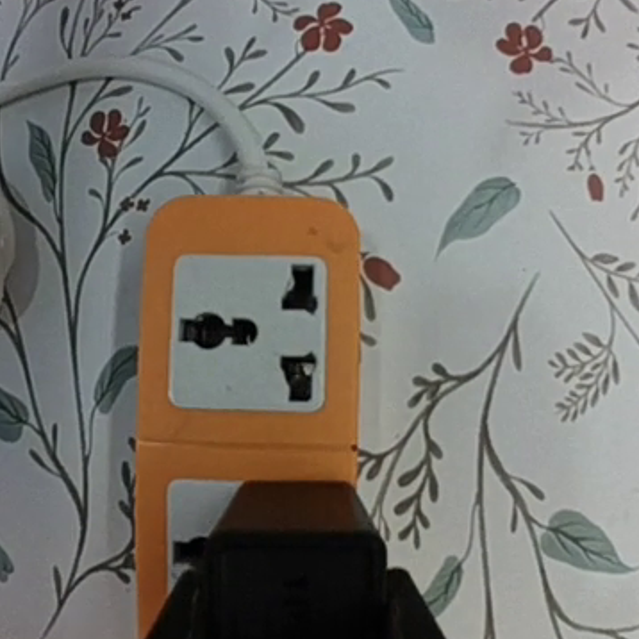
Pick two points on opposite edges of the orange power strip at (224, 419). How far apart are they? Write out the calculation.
True span ≈ 4.8 cm
Edges: (138, 419), (357, 419)
Span in pixels = 357 - 138 = 219 px
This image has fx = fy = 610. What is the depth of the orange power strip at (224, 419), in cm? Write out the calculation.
Depth = focal length × true span / span in pixels = 610 × 4.8 / 219 = 13.4 cm
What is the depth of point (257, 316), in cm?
13.1
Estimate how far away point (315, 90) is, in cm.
17.2
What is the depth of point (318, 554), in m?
0.079
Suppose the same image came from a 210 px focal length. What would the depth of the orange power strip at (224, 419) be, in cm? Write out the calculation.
Depth = focal length × true span / span in pixels = 210 × 4.8 / 219 = 4.6 cm
